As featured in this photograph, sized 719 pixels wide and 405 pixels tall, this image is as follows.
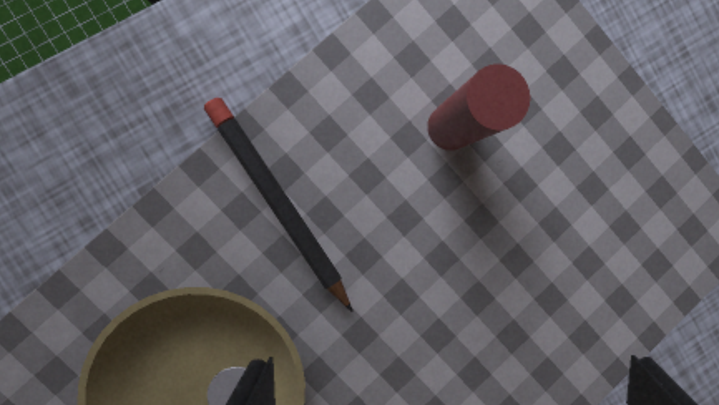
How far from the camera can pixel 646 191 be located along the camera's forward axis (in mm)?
266

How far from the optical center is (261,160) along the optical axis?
0.828 feet

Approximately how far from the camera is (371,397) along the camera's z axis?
26.1 centimetres

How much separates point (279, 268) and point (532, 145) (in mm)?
136

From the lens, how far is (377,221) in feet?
0.854

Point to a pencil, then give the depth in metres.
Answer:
(276,198), 0.250 metres

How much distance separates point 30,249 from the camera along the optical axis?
25.5 cm

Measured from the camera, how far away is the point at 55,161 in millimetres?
255

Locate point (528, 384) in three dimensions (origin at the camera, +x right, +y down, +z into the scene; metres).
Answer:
(0.085, 0.092, 0.264)

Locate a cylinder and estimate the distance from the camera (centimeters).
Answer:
(480, 108), 18.2 centimeters

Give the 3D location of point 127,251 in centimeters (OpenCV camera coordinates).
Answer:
(-10.3, 2.2, 25.6)

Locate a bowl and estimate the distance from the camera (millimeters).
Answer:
[171, 379], 253 millimeters

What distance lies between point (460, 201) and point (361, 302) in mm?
69

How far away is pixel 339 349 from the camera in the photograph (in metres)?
0.260

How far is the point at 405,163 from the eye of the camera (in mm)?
261
